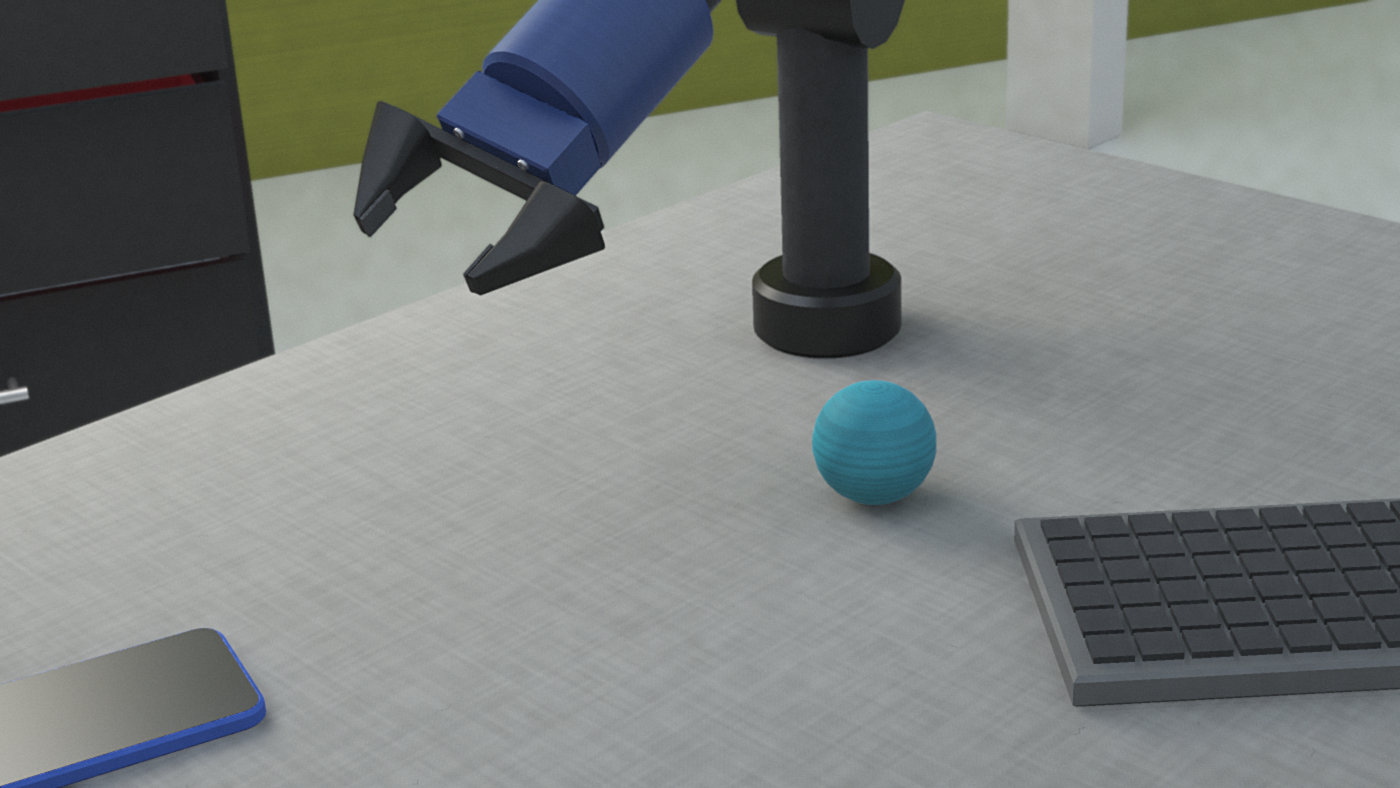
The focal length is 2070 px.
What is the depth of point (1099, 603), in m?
0.831
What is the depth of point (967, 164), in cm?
137.6
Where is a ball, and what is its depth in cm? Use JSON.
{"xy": [874, 442], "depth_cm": 91.6}
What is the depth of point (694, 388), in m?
1.073
